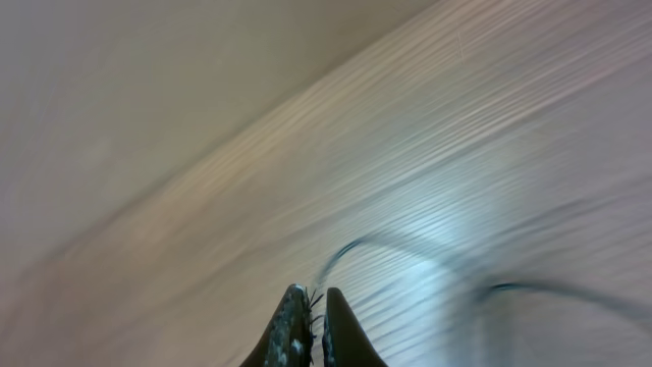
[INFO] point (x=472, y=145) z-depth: 0.328m
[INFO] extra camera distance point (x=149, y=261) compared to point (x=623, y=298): 0.201m
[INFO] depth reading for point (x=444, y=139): 0.339m
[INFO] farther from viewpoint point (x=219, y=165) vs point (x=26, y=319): Point (x=26, y=319)
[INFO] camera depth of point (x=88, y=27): 0.266m
